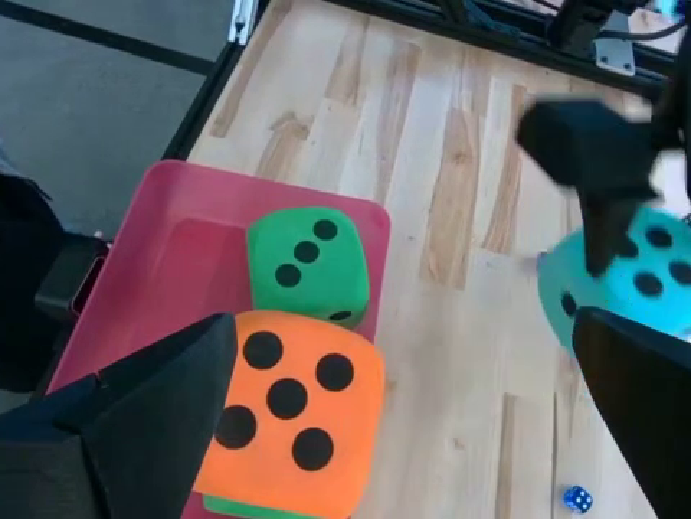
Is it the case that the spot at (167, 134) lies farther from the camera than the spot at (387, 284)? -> yes
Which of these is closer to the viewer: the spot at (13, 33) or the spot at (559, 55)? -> spot at (559, 55)
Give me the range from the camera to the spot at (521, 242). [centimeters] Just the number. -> 44.1
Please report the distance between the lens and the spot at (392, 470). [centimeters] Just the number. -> 34.0
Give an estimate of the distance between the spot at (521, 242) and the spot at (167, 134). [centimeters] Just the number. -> 128.0
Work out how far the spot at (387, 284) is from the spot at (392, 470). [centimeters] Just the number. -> 14.7
